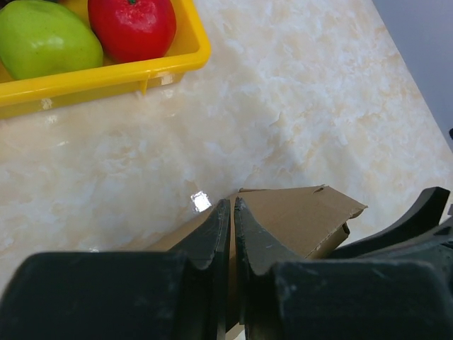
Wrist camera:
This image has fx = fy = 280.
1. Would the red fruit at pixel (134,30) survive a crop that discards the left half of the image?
no
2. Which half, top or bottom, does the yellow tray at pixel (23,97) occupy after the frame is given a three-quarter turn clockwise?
bottom
